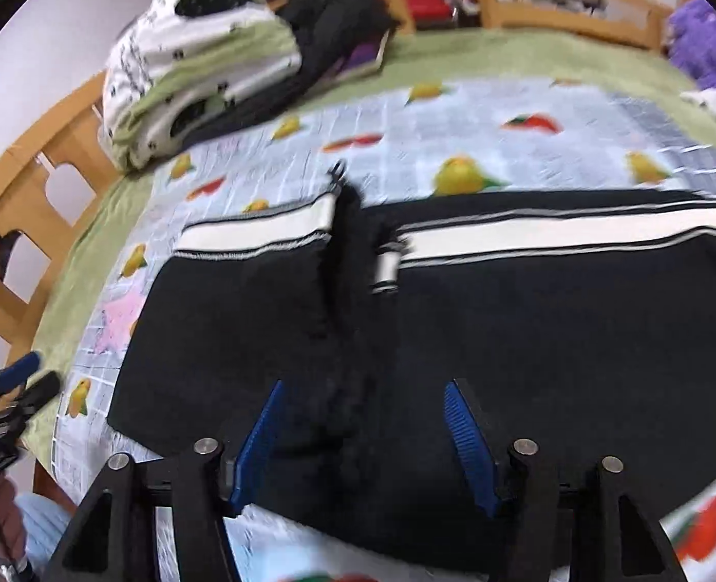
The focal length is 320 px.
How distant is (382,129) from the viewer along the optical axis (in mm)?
411

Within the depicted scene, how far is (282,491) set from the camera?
7.01 inches

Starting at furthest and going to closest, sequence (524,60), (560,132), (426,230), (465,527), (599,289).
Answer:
(524,60) > (560,132) > (426,230) > (599,289) > (465,527)

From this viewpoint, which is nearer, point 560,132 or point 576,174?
point 576,174

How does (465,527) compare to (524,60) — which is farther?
(524,60)

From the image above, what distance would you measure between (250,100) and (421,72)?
359 millimetres

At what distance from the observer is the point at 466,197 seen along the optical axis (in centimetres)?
27.4

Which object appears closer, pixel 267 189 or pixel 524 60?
pixel 267 189

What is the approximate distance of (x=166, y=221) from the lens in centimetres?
45.5

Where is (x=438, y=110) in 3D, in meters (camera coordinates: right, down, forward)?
(0.118, -0.269, 0.404)

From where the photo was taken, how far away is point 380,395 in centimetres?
19.9

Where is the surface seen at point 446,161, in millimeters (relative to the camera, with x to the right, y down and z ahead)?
(100, -149, 331)

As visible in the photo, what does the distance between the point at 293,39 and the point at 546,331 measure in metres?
0.705

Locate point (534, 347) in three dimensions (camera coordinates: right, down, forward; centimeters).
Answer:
(11.7, 3.7, 18.4)

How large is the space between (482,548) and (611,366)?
14.3 centimetres

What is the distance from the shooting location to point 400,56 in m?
0.631

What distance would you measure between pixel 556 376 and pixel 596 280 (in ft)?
0.275

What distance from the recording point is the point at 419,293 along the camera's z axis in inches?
9.08

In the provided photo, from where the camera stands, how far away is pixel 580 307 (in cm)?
18.4

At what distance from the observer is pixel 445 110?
40.2 cm

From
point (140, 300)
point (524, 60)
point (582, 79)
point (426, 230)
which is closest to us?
point (426, 230)

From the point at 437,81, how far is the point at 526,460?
0.625 meters

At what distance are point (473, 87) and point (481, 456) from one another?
529 millimetres
